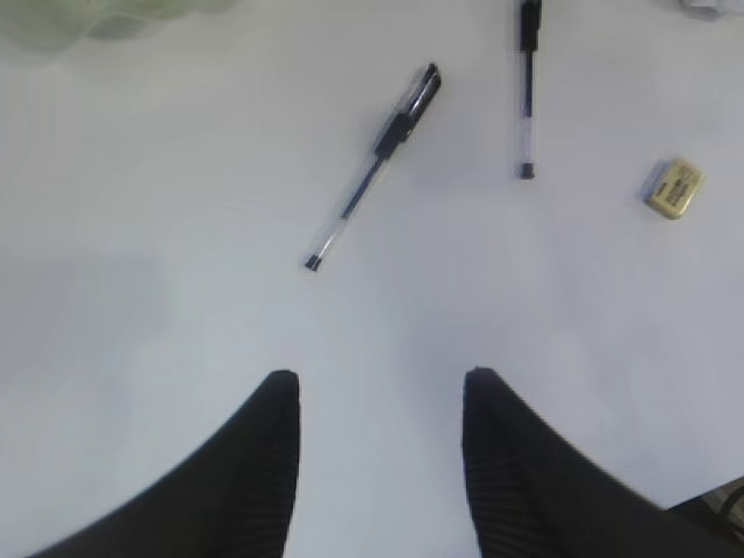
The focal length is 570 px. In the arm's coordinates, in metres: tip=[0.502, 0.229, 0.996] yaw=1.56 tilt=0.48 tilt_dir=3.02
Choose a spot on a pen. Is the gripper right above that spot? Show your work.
Pen: at (414, 105)
Where the gripper would land: (355, 353)
Gap right in the image ~ 0.034 m
Gap up in the image ~ 0.151 m
Image right, in the arm's axes = (cos(yaw), sin(yaw)) = (cos(1.56), sin(1.56)) = (0.011, 1.000)
Image up, in the arm's axes = (-sin(yaw), cos(yaw)) = (-1.000, 0.011)
Move = gap right * image right + gap up * image up = 0.034 * (0.011, 1.000) + 0.151 * (-1.000, 0.011) = (-0.151, 0.036) m
New position = tip + move = (0.502, 0.229) + (-0.151, 0.036) = (0.351, 0.265) m
Distance to move = sqrt((-0.151)**2 + 0.036**2) = 0.155 m
Lined up (within 0.02 m)? 0.155 >= 0.02, so no
